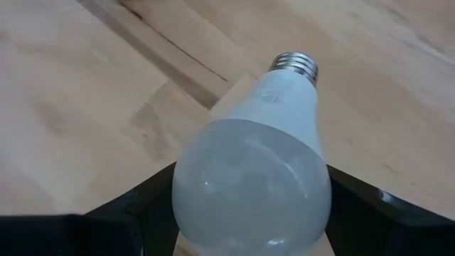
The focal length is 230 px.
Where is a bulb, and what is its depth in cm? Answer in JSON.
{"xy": [252, 192], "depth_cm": 7.1}
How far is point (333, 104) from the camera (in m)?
0.136
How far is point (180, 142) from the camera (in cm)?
13.0
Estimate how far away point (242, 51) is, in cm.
14.3
